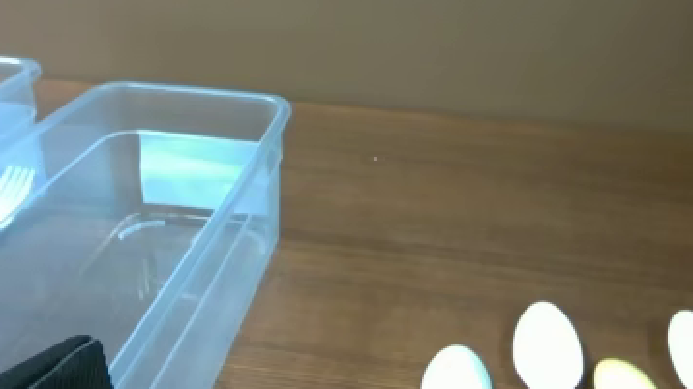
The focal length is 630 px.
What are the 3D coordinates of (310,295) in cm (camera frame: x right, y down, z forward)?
(-2.0, 6.0, 39.2)

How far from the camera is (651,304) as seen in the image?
1.250ft

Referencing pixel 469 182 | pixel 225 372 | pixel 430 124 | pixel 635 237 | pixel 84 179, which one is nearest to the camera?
pixel 225 372

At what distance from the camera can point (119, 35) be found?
64.5 cm

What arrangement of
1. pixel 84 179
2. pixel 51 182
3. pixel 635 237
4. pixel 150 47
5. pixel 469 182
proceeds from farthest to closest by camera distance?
pixel 150 47, pixel 469 182, pixel 635 237, pixel 84 179, pixel 51 182

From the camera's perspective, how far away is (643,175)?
1.707 feet

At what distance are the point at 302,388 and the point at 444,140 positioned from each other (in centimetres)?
30.4

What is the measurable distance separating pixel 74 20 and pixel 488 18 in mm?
411

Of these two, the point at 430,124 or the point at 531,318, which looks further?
the point at 430,124

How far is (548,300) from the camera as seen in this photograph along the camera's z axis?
0.385m

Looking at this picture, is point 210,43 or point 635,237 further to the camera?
point 210,43

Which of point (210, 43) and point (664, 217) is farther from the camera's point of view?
point (210, 43)

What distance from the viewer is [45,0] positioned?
63.9cm

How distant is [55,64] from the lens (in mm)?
677

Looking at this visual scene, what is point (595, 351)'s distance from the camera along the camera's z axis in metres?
0.350

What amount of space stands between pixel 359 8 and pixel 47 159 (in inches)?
12.35

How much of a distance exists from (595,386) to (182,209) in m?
0.290

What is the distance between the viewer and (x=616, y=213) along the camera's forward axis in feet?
1.540

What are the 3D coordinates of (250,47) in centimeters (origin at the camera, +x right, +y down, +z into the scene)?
(-9.4, -14.7, 62.6)

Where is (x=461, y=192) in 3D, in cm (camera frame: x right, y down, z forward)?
(9.2, -0.2, 49.5)

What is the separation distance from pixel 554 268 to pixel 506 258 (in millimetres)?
33

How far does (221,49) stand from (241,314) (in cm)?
34.7

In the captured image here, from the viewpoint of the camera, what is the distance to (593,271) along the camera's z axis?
1.343 ft
